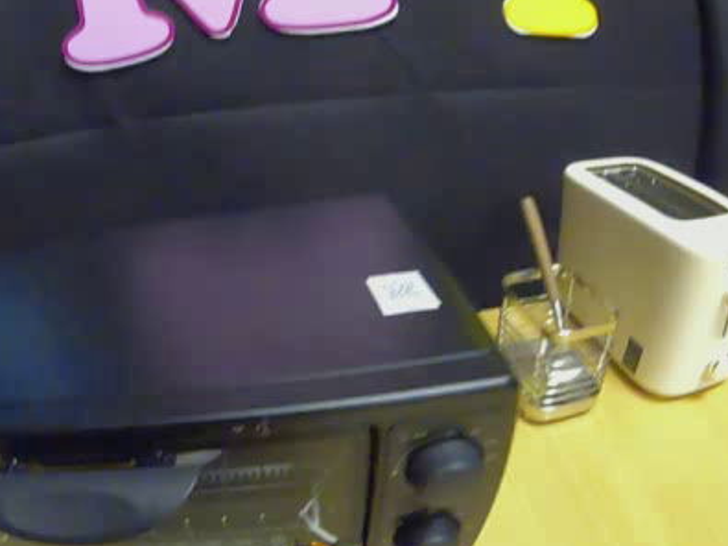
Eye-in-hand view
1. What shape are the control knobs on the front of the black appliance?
The knobs are round.
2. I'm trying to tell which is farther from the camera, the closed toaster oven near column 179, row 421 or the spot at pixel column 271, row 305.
spot at pixel column 271, row 305
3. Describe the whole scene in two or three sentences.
A black toaster oven with dark knobs sits in front of a dark cloth backdrop, with a small white note on top of it. To its right, on a light wooden surface, are a metal-framed holder with a long-handled utensil in it and a cream toaster. Parts of pink and yellow cut-out shapes show along the top of the backdrop.
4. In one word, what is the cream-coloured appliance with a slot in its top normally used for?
Toasting
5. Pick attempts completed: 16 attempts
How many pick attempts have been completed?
16 attempts have been completed.
